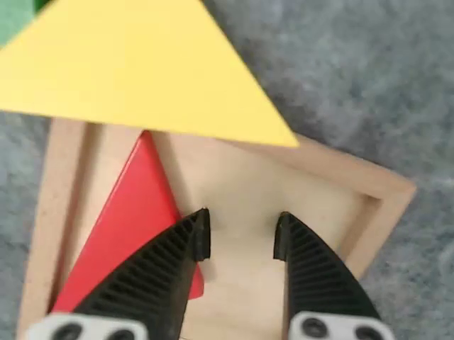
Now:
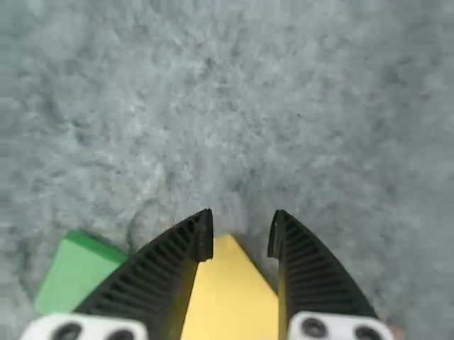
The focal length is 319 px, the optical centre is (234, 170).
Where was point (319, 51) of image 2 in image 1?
out of view
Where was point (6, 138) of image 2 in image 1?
out of view
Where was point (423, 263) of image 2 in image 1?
[435, 70]
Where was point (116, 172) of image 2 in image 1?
out of view
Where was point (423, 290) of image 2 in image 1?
[422, 109]
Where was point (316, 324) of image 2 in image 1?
on the gripper
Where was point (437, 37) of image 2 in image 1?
out of view
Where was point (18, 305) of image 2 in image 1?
out of view
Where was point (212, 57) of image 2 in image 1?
out of view
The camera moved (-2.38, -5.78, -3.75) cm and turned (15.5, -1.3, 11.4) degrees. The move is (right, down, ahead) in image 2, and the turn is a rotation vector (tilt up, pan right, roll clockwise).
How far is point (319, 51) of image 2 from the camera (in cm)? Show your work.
In image 1: out of view, so can't triangulate
Estimated depth ≈ 13.2 cm
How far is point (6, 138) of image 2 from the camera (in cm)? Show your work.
In image 1: out of view, so can't triangulate
Estimated depth ≈ 12.9 cm
